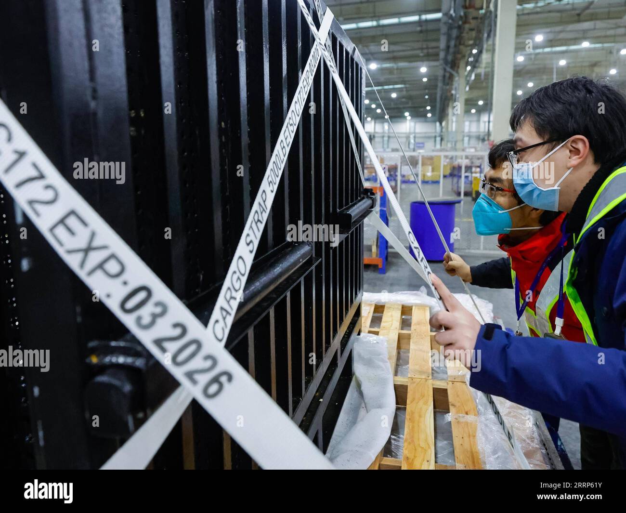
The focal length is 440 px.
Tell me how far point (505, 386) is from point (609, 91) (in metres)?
1.27

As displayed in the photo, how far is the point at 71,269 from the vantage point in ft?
2.51

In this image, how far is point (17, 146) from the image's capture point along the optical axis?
2.28ft

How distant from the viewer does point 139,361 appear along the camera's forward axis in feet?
2.56

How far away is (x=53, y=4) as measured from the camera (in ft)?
2.26

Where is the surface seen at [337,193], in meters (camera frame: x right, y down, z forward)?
(0.16, -0.40, 2.79)

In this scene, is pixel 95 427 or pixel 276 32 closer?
pixel 95 427

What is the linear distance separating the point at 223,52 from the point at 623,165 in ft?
4.97

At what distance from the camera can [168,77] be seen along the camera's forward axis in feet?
3.33

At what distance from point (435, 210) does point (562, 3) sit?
35.3ft

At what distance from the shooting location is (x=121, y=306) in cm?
74

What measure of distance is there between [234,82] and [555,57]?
2414 cm

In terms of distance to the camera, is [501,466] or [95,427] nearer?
[95,427]

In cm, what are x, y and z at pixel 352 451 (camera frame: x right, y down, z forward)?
(22, 109, 247)

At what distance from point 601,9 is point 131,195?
1888cm

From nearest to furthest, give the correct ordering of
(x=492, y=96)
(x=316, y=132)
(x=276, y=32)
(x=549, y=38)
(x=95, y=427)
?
(x=95, y=427) → (x=276, y=32) → (x=316, y=132) → (x=492, y=96) → (x=549, y=38)

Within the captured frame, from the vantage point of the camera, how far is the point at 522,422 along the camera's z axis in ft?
9.62

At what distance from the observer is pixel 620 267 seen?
1446 mm

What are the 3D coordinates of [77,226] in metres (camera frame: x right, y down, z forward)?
(-0.38, -0.05, 0.71)

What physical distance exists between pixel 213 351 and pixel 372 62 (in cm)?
2083

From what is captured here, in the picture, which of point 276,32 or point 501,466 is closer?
point 276,32

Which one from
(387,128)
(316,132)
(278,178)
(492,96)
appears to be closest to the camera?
(278,178)

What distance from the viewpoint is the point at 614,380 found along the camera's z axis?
130 cm
